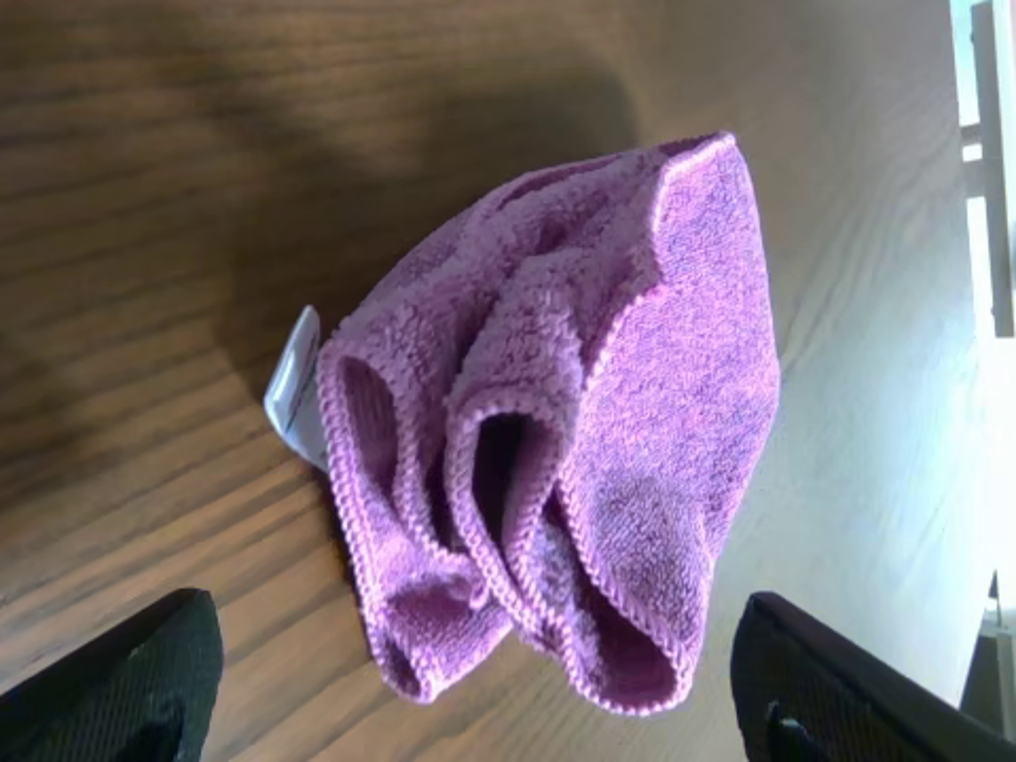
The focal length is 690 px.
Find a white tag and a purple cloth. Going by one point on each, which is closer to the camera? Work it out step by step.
White tag: pixel (288, 398), depth ≈ 14.0 cm
Purple cloth: pixel (553, 377), depth ≈ 11.1 cm
Compare the depths: 11.1 < 14.0
Closer: purple cloth
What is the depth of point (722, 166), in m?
0.173
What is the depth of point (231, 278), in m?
0.133
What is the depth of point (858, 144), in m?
0.432
